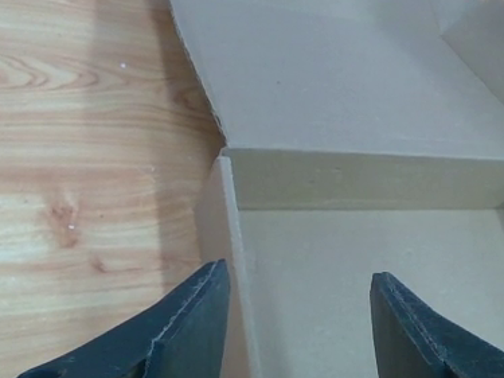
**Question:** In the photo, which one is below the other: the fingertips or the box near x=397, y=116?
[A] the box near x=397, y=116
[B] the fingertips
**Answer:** [B]

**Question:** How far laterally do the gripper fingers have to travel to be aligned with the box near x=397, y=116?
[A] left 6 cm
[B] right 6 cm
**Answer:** [B]

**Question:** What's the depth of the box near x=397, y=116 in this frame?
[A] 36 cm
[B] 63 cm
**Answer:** [A]

